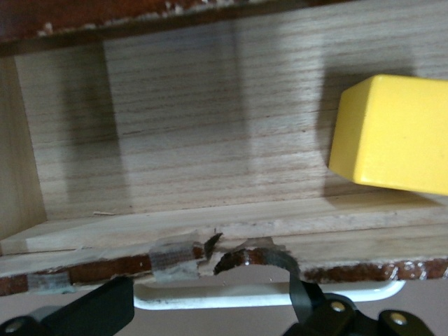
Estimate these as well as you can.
Along where the gripper points, the separation between its tips and the handle bar @ (265, 294) is 37 mm.
To land the fingertips on the block @ (395, 134), translate the gripper 90 mm to the right, 83 mm up and 30 mm back.
In the wrist camera view, aligning the jaws with the handle bar @ (265, 294) takes a move of 40 mm to the right and 34 mm down.
